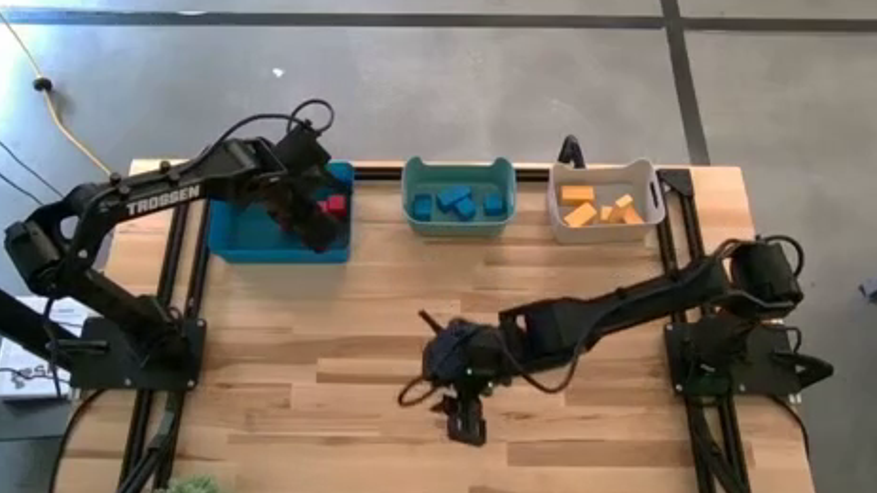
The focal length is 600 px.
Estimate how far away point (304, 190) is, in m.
0.936
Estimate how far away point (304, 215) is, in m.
0.960
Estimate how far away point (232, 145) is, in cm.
80.2
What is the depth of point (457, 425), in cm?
78.2
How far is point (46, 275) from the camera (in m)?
0.671
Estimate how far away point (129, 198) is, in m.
0.700
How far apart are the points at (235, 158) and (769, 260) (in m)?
0.658
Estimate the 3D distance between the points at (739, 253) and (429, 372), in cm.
40.1
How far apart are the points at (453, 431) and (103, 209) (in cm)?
49.5
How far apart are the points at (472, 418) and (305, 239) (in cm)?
38.0
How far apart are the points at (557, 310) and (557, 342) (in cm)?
3.9
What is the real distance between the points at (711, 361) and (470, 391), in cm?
37.1
